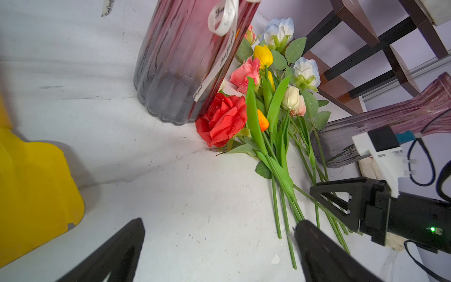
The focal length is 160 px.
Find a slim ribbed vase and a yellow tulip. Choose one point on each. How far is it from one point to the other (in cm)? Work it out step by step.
Slim ribbed vase: pixel (409, 115), depth: about 25.9 cm
Yellow tulip: pixel (262, 52), depth: about 30.7 cm
Gap across the image: about 26.0 cm
Depth gap = 30.7 - 25.9 = 4.8 cm
Distance = sqrt(gap across the image^2 + depth gap^2) = sqrt(26.0^2 + 4.8^2) = 26.4 cm
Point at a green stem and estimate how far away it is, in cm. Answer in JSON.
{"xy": [282, 197], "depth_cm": 27.5}
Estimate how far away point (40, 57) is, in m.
0.17
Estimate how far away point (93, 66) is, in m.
0.20
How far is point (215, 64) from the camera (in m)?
0.14
